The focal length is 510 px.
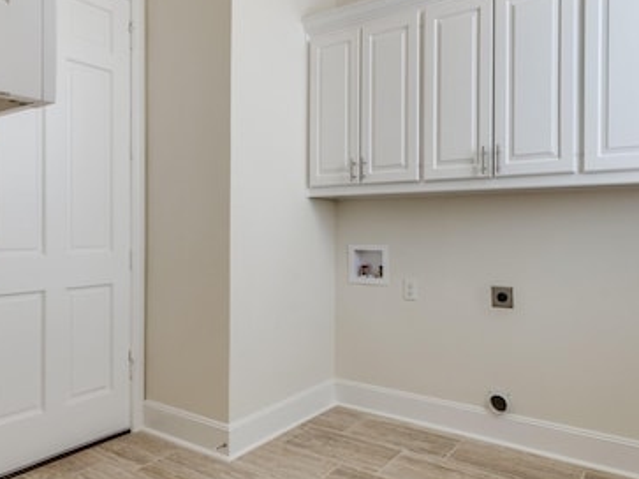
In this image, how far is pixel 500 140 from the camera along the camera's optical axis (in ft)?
7.33

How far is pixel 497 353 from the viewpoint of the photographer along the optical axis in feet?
8.39

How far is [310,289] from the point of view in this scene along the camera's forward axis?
2.96m

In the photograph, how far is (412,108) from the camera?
251cm

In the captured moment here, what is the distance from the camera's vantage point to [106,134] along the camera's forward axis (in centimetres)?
268

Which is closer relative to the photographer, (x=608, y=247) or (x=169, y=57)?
(x=608, y=247)

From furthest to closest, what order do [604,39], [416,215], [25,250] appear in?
[416,215] > [25,250] > [604,39]

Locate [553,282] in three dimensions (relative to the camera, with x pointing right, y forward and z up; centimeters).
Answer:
(113, 239, -21)

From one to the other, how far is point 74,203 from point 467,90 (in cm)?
197

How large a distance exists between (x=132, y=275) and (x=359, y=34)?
176 centimetres

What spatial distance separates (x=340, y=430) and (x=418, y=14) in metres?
2.18

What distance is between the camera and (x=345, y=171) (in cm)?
272

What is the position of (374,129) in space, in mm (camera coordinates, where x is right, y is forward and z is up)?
(288, 2633, 571)

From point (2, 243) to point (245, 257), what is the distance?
1059 mm

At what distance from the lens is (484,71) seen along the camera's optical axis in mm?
2278

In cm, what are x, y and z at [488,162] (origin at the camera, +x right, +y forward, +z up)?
(77, 226, 35)

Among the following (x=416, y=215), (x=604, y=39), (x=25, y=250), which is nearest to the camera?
(x=604, y=39)

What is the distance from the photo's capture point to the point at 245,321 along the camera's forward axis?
255 cm

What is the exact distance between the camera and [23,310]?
7.85 feet

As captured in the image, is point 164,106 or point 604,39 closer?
point 604,39

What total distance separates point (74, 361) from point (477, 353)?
2.03m

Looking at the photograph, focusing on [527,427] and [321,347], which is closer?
[527,427]

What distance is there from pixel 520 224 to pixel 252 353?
4.87ft
